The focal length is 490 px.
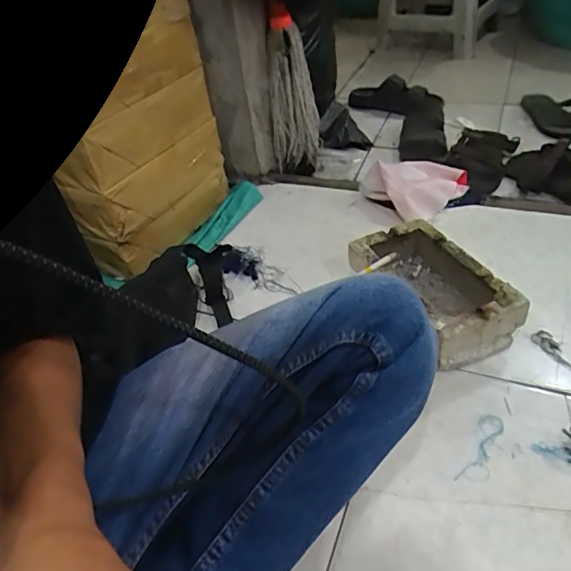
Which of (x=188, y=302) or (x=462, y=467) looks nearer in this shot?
(x=462, y=467)

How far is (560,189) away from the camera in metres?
1.029

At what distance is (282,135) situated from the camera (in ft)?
3.297

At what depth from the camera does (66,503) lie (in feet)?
0.719

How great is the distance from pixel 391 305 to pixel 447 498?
10.02 inches

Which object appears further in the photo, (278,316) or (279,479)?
(278,316)

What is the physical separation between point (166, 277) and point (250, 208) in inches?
10.87

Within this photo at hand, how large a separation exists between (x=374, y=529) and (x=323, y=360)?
0.758 feet

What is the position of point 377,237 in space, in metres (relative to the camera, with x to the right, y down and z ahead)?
(0.132, -0.069, 0.713)

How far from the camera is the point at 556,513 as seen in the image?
482 millimetres

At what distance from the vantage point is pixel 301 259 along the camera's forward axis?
79.8 cm

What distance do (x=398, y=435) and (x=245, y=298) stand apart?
408 millimetres

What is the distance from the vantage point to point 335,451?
35.7 centimetres

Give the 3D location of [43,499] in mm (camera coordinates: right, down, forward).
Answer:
(-106, 94, 216)

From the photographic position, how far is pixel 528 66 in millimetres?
1470

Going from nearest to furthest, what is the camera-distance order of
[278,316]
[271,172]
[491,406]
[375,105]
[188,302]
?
[278,316], [491,406], [188,302], [271,172], [375,105]

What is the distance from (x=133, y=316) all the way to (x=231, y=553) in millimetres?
377

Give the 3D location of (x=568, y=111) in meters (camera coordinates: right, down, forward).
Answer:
(0.757, -0.466, 1.321)

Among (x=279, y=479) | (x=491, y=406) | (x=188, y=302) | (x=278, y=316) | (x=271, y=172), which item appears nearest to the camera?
(x=279, y=479)

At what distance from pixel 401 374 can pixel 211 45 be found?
2.371 ft

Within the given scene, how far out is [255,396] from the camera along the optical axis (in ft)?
1.256

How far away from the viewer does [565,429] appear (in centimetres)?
54.3

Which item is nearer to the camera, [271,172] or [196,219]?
[196,219]
